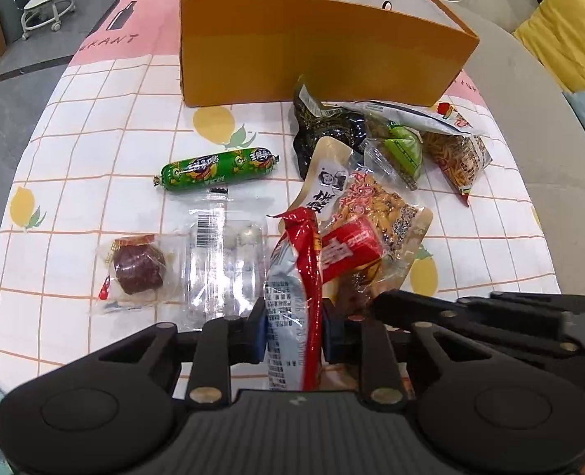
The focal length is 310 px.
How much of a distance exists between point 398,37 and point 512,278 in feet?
0.862

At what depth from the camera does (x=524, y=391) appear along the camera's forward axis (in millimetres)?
49

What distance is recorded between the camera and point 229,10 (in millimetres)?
172

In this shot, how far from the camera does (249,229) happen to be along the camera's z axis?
0.704 feet

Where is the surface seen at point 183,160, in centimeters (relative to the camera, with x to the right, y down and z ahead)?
(-8.0, -5.6, 21.1)

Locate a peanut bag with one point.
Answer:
(383, 205)

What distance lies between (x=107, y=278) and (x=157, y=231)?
50 mm

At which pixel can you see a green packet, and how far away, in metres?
[403, 147], 0.230 metres

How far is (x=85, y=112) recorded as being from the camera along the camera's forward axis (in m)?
0.231

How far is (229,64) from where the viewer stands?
0.719ft

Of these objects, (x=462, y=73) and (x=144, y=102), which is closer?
(x=144, y=102)

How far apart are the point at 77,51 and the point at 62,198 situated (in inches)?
9.26

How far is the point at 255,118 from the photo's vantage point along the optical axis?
0.264 metres

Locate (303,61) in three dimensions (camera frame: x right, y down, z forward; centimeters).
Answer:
(0.9, -15.2, 23.4)

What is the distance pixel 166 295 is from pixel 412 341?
0.159 metres

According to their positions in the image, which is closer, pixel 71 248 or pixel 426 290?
pixel 71 248

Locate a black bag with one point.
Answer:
(325, 131)

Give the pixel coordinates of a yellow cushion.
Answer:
(564, 44)

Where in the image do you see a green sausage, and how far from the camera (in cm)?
(218, 168), 21.1 cm

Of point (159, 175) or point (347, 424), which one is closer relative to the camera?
point (347, 424)

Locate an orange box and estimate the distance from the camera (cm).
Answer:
(317, 52), 22.8 cm

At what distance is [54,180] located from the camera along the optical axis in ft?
0.657

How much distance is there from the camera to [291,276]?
0.383 feet
